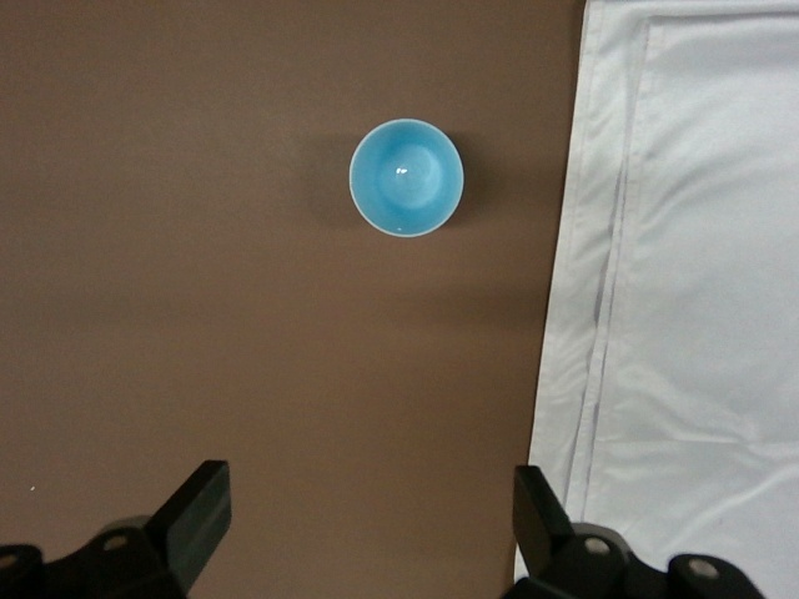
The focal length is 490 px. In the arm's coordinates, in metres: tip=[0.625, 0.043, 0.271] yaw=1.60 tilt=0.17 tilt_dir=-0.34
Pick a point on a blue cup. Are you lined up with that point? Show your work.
Blue cup: at (406, 169)
Spot straight below the gripper: (409, 300)
Error right in the image: about -0.001 m
Error up in the image: about 0.112 m
Image right, in the arm's axes = (cos(yaw), sin(yaw)) = (cos(1.60), sin(1.60)) = (-0.029, 1.000)
Image up, in the arm's axes = (-sin(yaw), cos(yaw)) = (-1.000, -0.029)
Move = error right * image right + error up * image up = -0.001 * (-0.029, 1.000) + 0.112 * (-1.000, -0.029) = (-0.112, -0.004) m
New position = tip + move = (0.625, 0.043) + (-0.112, -0.004) = (0.513, 0.039) m
Distance to move = sqrt((-0.112)^2 + (-0.004)^2) = 0.112 m
Lined up (within 0.02 m)? 0.112 >= 0.02, so no
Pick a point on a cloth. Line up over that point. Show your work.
Cloth: at (667, 424)
Spot straight below the gripper: (409, 300)
Error right in the image: about 0.237 m
Error up in the image: about -0.121 m
Image right, in the arm's axes = (cos(yaw), sin(yaw)) = (cos(1.60), sin(1.60)) = (-0.029, 1.000)
Image up, in the arm's axes = (-sin(yaw), cos(yaw)) = (-1.000, -0.029)
Move = error right * image right + error up * image up = 0.237 * (-0.029, 1.000) + (-0.121) * (-1.000, -0.029) = (0.114, 0.241) m
New position = tip + move = (0.625, 0.043) + (0.114, 0.241) = (0.739, 0.284) m
Distance to move = sqrt(0.114^2 + 0.241^2) = 0.267 m
Lined up to begin with (within 0.02 m)? 0.267 >= 0.02, so no
